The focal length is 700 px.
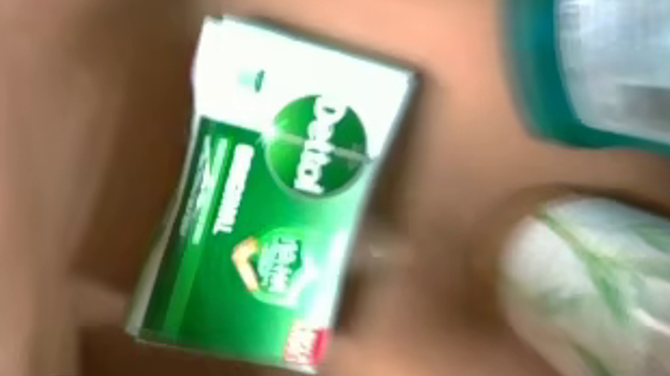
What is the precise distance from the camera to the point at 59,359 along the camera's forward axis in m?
0.198

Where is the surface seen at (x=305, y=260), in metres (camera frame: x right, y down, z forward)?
(-0.008, 0.019, 0.189)

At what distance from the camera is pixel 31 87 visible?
0.633 feet

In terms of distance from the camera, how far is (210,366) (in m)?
0.219

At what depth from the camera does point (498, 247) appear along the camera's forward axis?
0.221 metres

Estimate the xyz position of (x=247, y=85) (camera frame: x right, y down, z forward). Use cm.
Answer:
(-2.2, -2.6, 17.8)

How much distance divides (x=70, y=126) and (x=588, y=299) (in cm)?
14.4

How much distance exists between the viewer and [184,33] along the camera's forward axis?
0.650ft

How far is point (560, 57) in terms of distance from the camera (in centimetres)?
17.9

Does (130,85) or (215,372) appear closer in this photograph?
(130,85)

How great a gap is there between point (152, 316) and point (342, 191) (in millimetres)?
60

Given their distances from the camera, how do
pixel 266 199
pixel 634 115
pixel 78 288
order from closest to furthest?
pixel 634 115
pixel 266 199
pixel 78 288

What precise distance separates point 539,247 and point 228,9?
0.358ft

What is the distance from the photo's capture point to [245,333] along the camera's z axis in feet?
0.624

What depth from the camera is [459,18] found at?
0.211 metres

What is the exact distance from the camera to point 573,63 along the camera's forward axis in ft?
0.567

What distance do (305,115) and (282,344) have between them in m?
0.063

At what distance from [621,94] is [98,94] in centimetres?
13.7

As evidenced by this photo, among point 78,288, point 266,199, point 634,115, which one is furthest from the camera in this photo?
point 78,288

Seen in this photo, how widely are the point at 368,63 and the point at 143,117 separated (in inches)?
2.63

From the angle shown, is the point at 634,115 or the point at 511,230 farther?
the point at 511,230

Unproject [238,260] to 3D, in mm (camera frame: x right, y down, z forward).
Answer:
(-25, 19, 185)

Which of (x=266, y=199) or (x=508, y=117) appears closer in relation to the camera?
(x=266, y=199)
